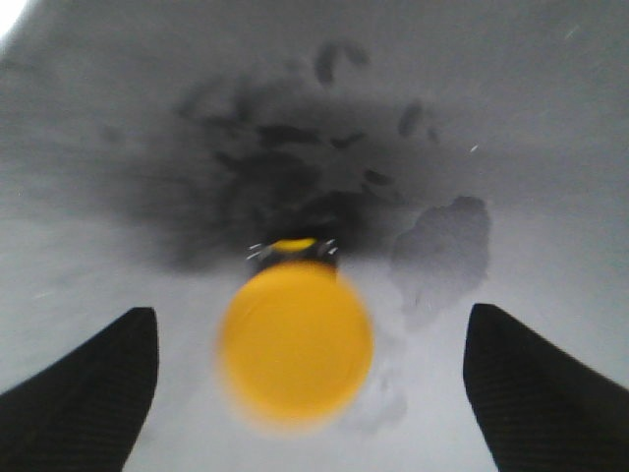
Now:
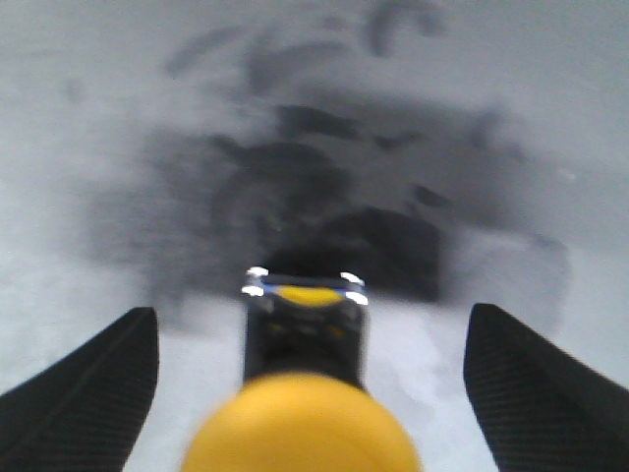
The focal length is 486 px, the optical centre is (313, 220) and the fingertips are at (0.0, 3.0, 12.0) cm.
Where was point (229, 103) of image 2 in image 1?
[223, 130]
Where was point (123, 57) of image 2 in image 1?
[144, 108]
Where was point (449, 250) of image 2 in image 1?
[397, 215]
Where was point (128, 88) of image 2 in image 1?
[150, 129]
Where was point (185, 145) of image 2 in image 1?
[196, 163]
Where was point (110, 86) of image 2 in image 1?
[137, 129]
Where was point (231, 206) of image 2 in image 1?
[234, 204]
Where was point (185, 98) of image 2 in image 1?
[192, 131]
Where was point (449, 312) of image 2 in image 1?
[405, 262]
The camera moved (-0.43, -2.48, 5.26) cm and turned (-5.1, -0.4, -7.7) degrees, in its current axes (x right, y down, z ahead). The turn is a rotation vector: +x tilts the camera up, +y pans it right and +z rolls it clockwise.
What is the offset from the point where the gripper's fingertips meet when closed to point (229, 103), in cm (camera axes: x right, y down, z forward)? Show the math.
Same point in image 1: (223, 130)
Lens distortion: small
Corrected for the turn = (223, 130) rotated by (5.1, 0.4, 7.7) degrees = (241, 73)
Shift in y = 73 − 103 = -30 px
Pixels from centre = 73 − 220 = -147 px
Depth = (focal length × move down − pixels from centre × move ahead) ÷ shift = (486 × (-2.48) − (-147) × 5.26) ÷ (-30) = (-1205.28 − (-773.22)) ÷ (-30) = -432.06 ÷ (-30) = 14.4 cm
Right of the camera = (x − centre x) × depth ÷ focal length = (229 − 313) × 14.4 ÷ 486 = -2.5 cm
Down from the camera = (y − centre y) × depth ÷ focal length = (103 − 220) × 14.4 ÷ 486 = -3.5 cm
From the fingertips = (right, down, depth) − fingertips = (-2.5, -3.5, 14.4) − (0.0, 3.0, 12.0) = (-2.5, -6.5, 2.4) cm
Is that point where the fingertips would close? no
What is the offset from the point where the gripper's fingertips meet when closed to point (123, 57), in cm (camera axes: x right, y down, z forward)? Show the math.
Same point in image 1: (144, 108)
Lens distortion: small
Corrected for the turn = (144, 108) rotated by (5.1, 0.4, 7.7) degrees = (163, 40)
Shift in x = 163 − 123 = 40 px
Pixels from centre = 163 − 313 = -150 px
Depth = (focal length × move right − pixels from centre × move ahead) ÷ shift = (486 × (-0.43) − (-150) × 5.26) ÷ 40 = (-208.98 − (-789)) ÷ 40 = 580.02 ÷ 40 = 14.5 cm
Right of the camera = (x − centre x) × depth ÷ focal length = (123 − 313) × 14.5 ÷ 486 = -5.7 cm
Down from the camera = (y − centre y) × depth ÷ focal length = (57 − 220) × 14.5 ÷ 486 = -4.9 cm
From the fingertips = (right, down, depth) − fingertips = (-5.7, -4.9, 14.5) − (0.0, 3.0, 12.0) = (-5.7, -7.9, 2.5) cm
Is that point where the fingertips would close? no
